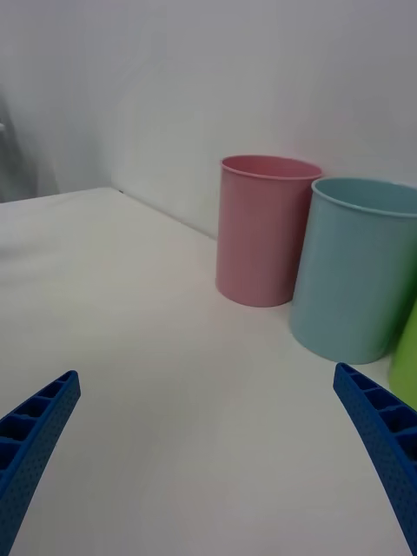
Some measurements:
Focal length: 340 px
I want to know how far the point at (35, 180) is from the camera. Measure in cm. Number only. 166.6
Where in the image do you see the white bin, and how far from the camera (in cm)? Not visible.
